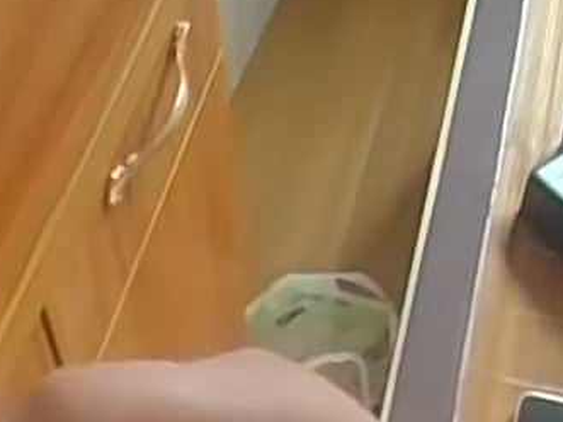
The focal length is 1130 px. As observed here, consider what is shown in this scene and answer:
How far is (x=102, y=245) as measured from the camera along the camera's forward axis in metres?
0.592

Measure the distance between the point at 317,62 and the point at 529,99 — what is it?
35.98 inches

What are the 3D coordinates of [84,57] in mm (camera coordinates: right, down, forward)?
(-95, -75, 566)

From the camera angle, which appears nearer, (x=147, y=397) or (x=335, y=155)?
(x=147, y=397)

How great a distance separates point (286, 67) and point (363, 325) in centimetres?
81.2

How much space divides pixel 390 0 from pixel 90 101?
52.00 inches

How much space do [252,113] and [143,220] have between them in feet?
4.025

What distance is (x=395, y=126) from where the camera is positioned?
6.356 ft

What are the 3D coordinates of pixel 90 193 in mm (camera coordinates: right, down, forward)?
(-94, -9, 574)

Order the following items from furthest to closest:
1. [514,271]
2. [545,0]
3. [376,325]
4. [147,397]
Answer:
[376,325], [545,0], [514,271], [147,397]

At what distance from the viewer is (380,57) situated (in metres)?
1.867

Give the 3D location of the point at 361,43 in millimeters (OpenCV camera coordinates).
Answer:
(131, -275, 1857)

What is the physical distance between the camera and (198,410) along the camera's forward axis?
0.672 feet

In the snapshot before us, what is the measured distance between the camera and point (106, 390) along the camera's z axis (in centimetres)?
19.9

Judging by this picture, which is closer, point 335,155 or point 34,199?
point 34,199

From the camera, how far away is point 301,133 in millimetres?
1908

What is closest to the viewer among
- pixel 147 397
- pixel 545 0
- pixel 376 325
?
pixel 147 397

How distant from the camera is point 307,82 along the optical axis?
187.6 cm

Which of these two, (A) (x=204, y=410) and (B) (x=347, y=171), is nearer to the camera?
(A) (x=204, y=410)

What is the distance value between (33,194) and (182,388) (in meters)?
0.341

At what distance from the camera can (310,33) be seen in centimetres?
184.1

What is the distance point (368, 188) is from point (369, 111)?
0.144 metres

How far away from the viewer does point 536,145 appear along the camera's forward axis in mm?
962
